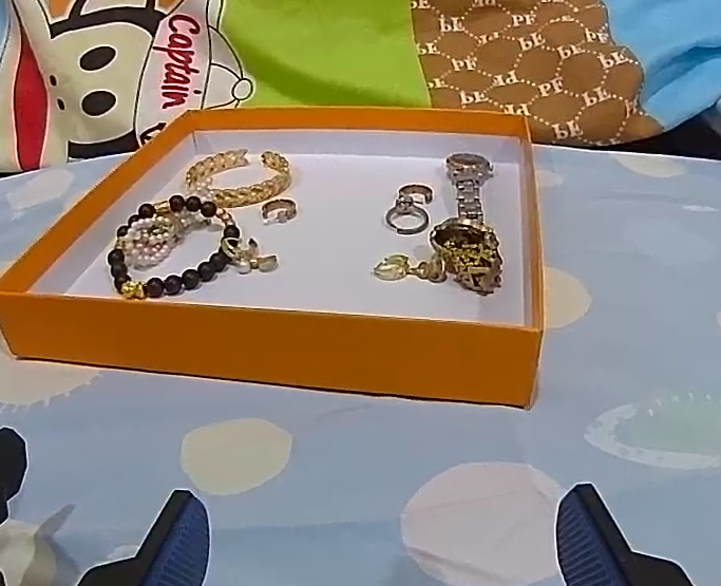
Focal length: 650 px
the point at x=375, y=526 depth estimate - 6.7 inches
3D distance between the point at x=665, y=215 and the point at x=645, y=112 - 4.7 inches
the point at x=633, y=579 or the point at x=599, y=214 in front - The point at x=633, y=579
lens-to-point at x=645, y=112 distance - 15.4 inches
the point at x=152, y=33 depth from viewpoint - 18.0 inches
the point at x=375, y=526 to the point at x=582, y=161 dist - 10.8 inches
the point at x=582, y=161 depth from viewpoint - 14.4 inches
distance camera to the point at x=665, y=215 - 12.2 inches
